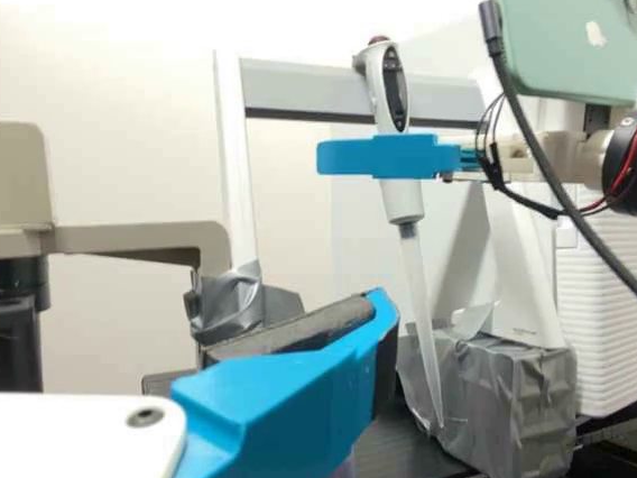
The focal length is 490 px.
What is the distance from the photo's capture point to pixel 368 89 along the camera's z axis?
1.554 ft

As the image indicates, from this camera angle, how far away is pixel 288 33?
3.716ft

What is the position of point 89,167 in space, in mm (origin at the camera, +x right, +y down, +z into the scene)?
(-452, -141, 980)

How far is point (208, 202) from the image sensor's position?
1059 mm

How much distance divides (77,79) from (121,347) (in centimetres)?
55.2

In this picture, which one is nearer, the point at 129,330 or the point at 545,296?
the point at 545,296

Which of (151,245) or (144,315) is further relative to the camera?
(144,315)

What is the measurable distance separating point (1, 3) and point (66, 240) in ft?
2.826

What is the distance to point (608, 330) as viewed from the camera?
49.1 centimetres

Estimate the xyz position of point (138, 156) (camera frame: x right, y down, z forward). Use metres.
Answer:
(-0.368, -0.169, 1.012)

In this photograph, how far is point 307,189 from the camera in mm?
1142

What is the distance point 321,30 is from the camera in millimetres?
1164

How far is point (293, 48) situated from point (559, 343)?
0.912m

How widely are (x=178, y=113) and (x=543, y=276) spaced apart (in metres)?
0.823

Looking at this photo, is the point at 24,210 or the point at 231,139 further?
the point at 231,139

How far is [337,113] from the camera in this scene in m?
0.465

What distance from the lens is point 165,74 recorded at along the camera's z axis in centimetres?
103.4
